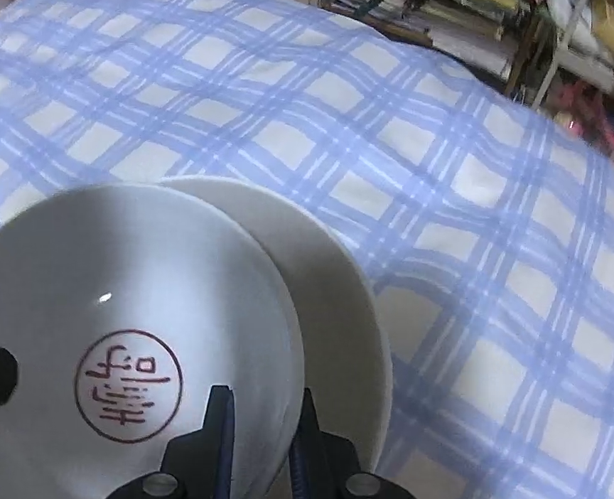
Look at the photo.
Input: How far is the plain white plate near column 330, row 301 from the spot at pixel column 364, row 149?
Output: The actual distance between the plain white plate near column 330, row 301 and the spot at pixel column 364, row 149 is close to 121 millimeters.
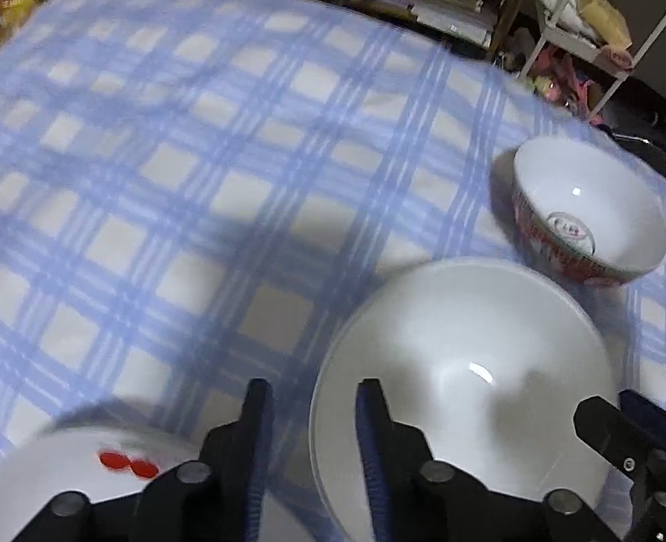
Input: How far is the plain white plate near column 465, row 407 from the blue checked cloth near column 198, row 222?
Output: The actual distance between the plain white plate near column 465, row 407 and the blue checked cloth near column 198, row 222 is close to 172 millimeters.
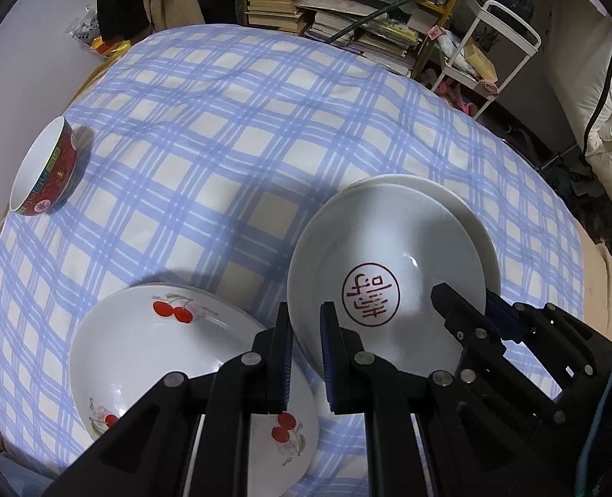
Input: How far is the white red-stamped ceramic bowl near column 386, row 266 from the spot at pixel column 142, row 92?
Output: The actual distance between the white red-stamped ceramic bowl near column 386, row 266 and the spot at pixel column 142, row 92 is close to 324 millimeters.
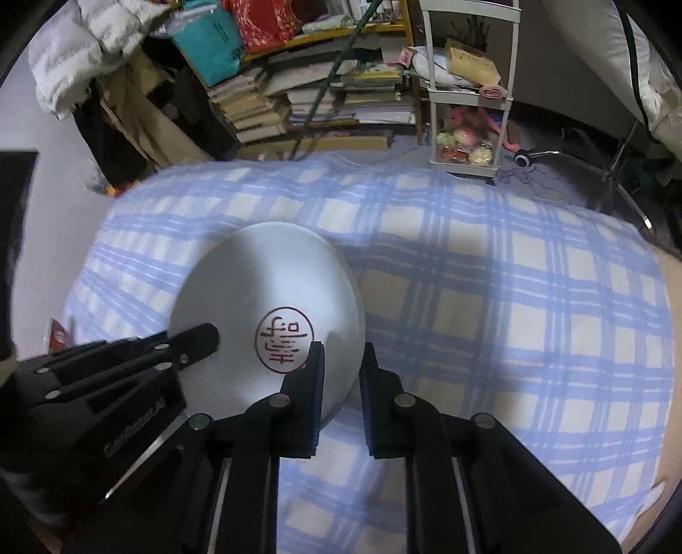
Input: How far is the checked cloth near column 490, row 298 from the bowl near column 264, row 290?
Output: The actual distance between the checked cloth near column 490, row 298 and the bowl near column 264, row 290 is close to 145 millimeters.
